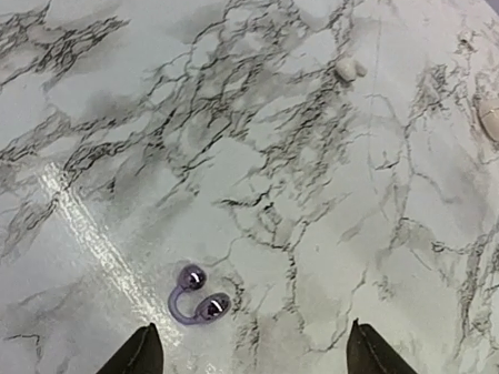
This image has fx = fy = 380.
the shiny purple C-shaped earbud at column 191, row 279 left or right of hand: left
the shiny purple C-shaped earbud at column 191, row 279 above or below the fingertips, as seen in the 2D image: above
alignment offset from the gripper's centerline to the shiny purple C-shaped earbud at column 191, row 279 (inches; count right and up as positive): (-1.1, -1.5)
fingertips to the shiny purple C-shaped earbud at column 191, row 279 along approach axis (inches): 2.5
